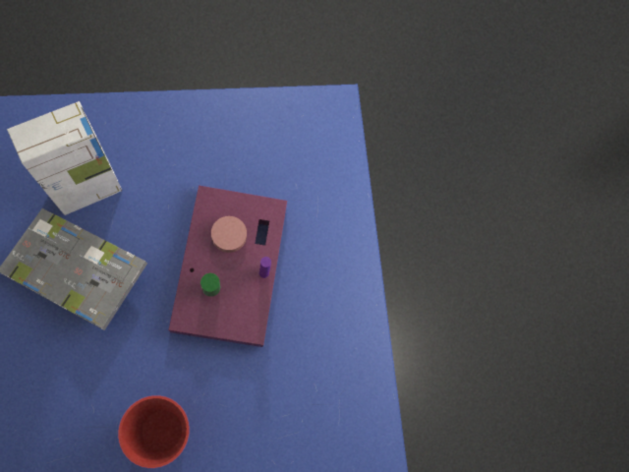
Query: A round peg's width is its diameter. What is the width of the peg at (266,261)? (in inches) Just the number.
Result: 0.5
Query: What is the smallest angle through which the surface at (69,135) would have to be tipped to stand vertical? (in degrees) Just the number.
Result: 90
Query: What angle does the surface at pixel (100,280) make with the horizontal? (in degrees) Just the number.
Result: 11
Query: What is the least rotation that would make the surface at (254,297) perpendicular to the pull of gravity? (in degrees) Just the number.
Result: 0
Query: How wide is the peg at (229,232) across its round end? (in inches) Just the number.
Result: 1.8
